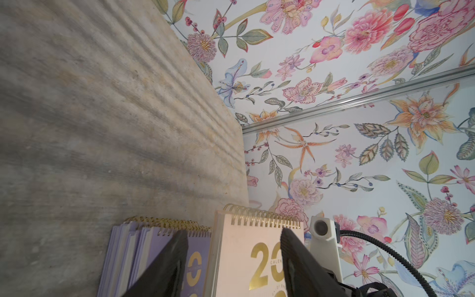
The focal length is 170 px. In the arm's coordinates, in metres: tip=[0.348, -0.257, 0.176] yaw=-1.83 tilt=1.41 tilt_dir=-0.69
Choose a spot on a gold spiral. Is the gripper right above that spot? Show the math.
Gold spiral: at (253, 217)
Spot straight below the gripper: (54, 252)
Offset right in the image ≈ 0.079 m
Offset up in the image ≈ 0.032 m
Image right, in the arm's axes = (cos(yaw), sin(yaw)) = (cos(-1.83), sin(-1.83)) = (-0.256, -0.967)
Image up, in the arm's axes = (-sin(yaw), cos(yaw)) = (0.967, -0.256)
Move = offset right × image right + offset up × image up = 0.079 × (-0.256, -0.967) + 0.032 × (0.967, -0.256) = (0.011, -0.085) m
Goal = tip + move = (0.348, -0.257) + (0.011, -0.085) = (0.359, -0.342) m
Distance to move = √(0.011² + (-0.085)²) = 0.086 m
Lined up (within 0.02 m)? 0.086 ≥ 0.02, so no
